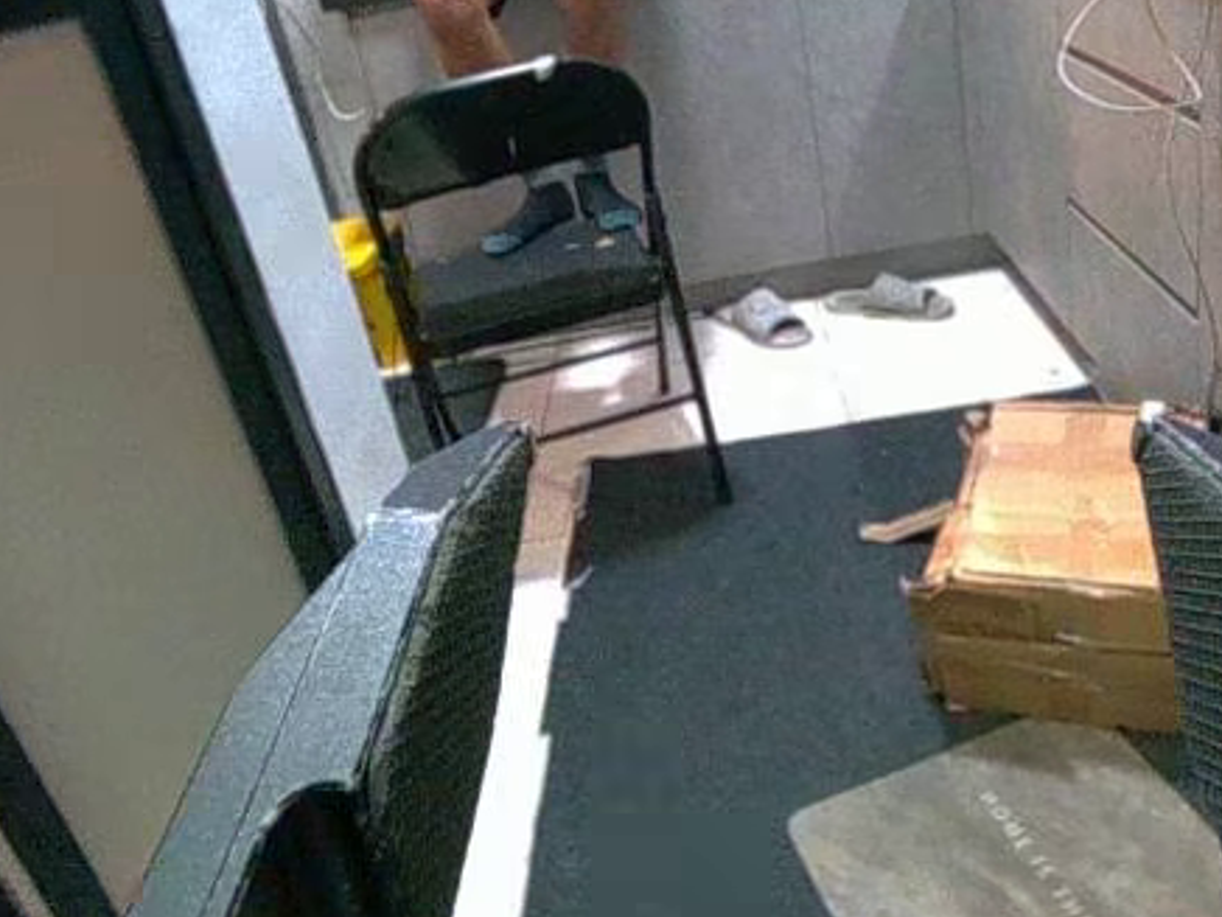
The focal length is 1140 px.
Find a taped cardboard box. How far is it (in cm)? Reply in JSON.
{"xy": [1046, 579], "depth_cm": 108.7}
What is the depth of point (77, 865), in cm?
83.1
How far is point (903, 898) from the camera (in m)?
1.00
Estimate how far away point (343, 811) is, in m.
0.07
